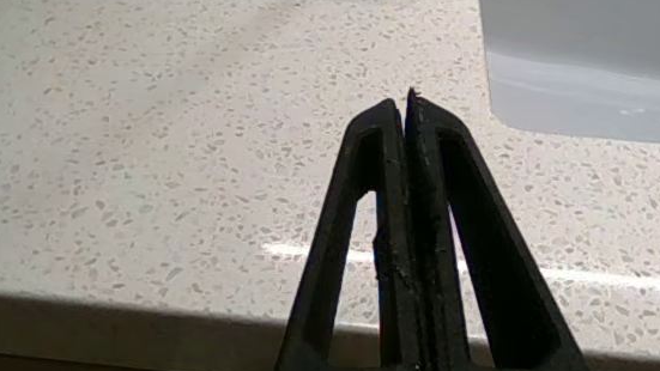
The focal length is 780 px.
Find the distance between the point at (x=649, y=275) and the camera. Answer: 294 millimeters
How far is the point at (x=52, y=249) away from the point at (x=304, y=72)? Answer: 158 millimeters
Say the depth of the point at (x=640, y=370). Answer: 271 millimeters
